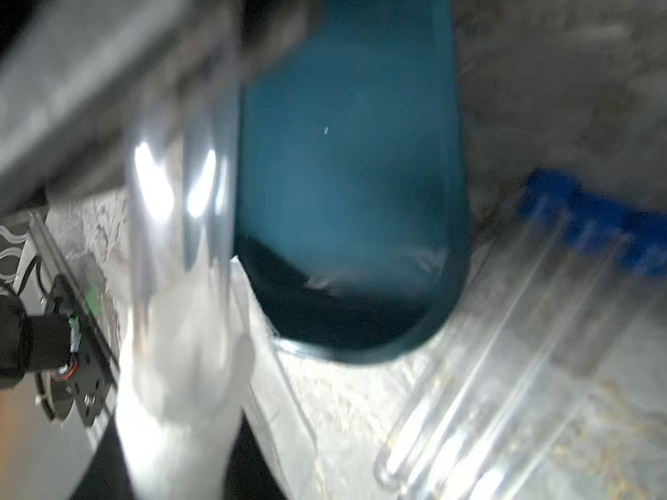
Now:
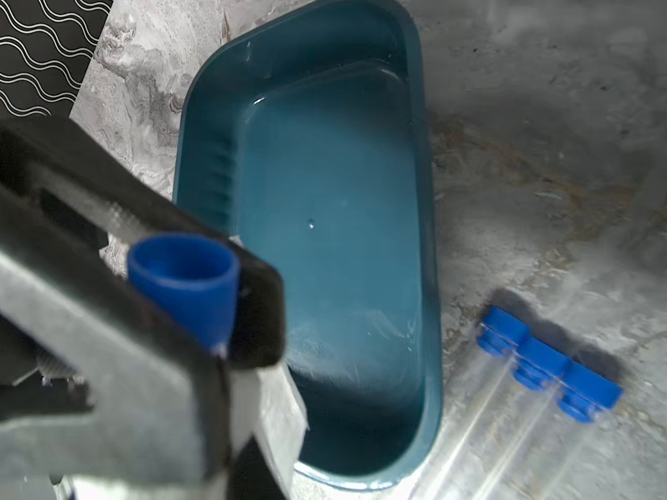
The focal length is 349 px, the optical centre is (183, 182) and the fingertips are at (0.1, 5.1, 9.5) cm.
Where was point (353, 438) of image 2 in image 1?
[356, 324]
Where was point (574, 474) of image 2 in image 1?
[644, 342]
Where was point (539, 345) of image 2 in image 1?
[597, 201]
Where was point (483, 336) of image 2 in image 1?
[526, 202]
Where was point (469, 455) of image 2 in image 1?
[511, 339]
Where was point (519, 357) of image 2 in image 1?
[571, 219]
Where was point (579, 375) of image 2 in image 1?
[650, 222]
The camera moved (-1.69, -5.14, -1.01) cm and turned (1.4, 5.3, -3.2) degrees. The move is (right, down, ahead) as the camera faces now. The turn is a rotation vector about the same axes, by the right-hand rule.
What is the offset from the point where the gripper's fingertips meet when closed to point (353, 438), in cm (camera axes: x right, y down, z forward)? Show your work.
Same point in image 1: (356, 324)
Lens distortion: small, but non-square pixels can throw off triangulation
Depth ≈ 18.5 cm
Right of the camera ≈ 9.1 cm
Down from the camera ≈ 12.7 cm
Offset = (right, down, depth) − fingertips = (9.1, 12.7, 18.5) − (0.1, 5.1, 9.5) = (9.0, 7.6, 9.0) cm
Between the fingers? no
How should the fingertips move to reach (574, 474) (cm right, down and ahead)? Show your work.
Same point in image 1: (644, 342)
Lens distortion: small, but non-square pixels can throw off triangulation
Depth ≈ 15.2 cm
Right of the camera ≈ 17.0 cm
Down from the camera ≈ 11.9 cm
Offset = (right, down, depth) − fingertips = (17.0, 11.9, 15.2) − (0.1, 5.1, 9.5) = (16.9, 6.8, 5.7) cm
Between the fingers? no
